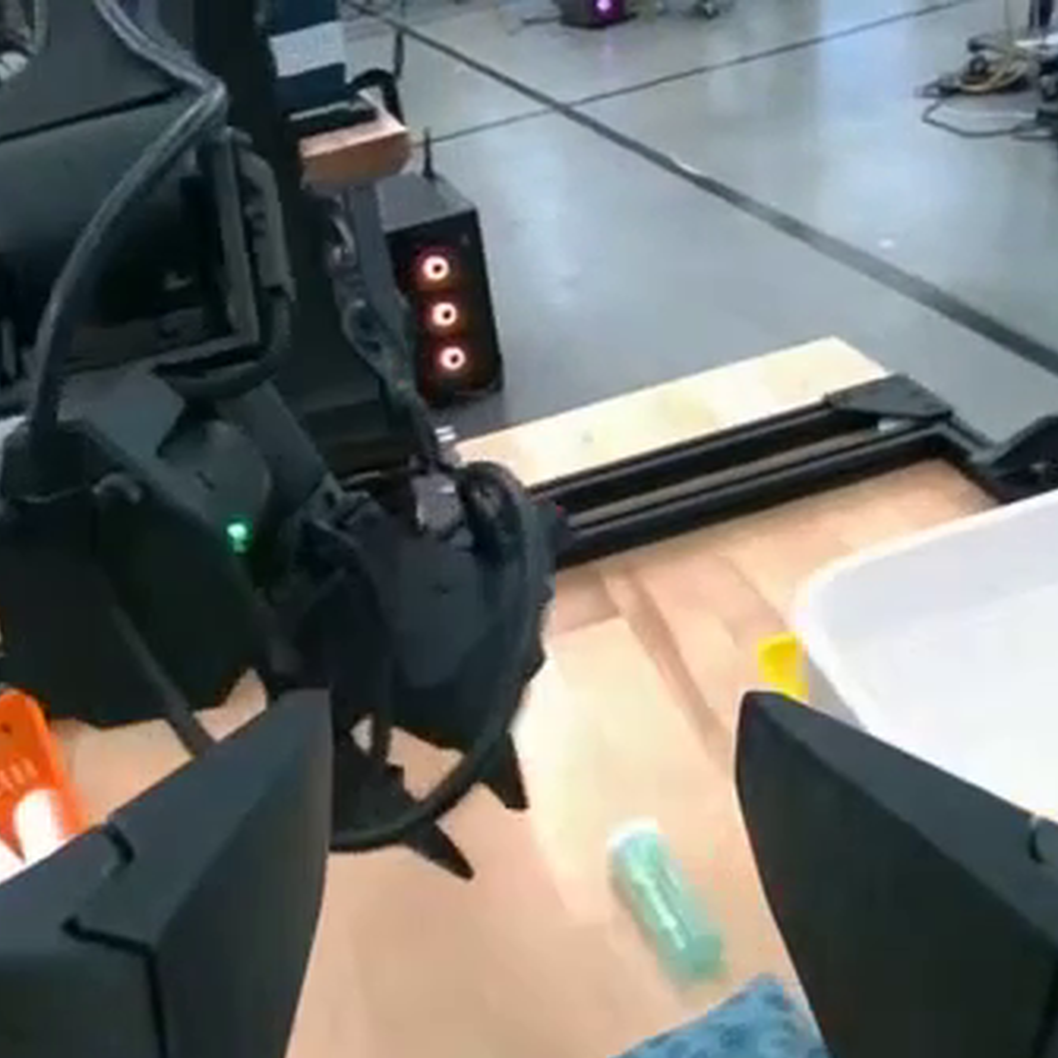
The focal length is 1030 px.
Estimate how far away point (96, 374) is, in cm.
24.6
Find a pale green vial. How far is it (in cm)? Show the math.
Location: (661, 895)
Edges: (618, 828), (708, 984)
Size in pixels = sqrt((708 - 618)^2 + (984 - 828)^2) = 180 px
True size: about 7.8 cm
Distance from the camera = focal length * true size / size in pixels = 1030 * 7.8 / 180 = 44.6 cm
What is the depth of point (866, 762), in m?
0.084
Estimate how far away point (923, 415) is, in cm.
66.7
